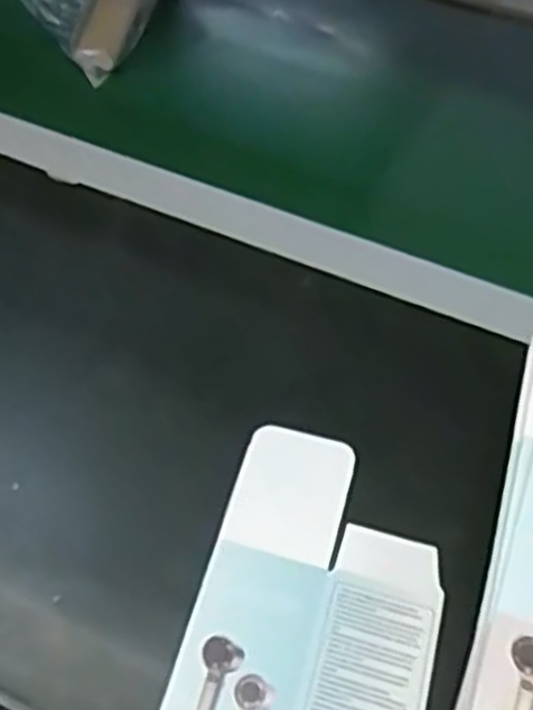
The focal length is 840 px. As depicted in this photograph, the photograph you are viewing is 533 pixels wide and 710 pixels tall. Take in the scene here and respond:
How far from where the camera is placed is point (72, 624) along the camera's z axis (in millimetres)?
406

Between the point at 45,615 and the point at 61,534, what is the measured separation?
4.2 cm

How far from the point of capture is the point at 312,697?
38.6cm

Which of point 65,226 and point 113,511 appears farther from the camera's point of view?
point 65,226

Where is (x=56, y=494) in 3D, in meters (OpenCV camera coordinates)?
(-0.112, 0.075, 0.446)

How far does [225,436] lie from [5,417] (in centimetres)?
12.9

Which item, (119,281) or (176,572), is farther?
(119,281)

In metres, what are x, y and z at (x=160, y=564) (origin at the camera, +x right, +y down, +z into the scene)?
(-0.054, 0.106, 0.421)

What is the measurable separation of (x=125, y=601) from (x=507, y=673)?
183mm

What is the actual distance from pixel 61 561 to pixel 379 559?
6.34 inches

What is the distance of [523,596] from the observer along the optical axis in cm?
34.3

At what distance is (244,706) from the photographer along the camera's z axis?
1.259 feet

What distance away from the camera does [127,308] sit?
0.504m

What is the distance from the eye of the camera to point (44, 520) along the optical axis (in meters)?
0.438

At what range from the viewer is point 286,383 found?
46.9 cm

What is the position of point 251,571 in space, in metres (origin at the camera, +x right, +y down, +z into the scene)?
(-0.008, 0.109, 0.422)

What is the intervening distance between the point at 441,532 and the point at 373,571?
1.59 inches

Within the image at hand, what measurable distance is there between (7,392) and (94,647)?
0.161 metres

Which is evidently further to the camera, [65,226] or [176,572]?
[65,226]

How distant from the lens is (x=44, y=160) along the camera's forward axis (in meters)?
0.585

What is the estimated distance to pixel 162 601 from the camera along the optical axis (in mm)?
410
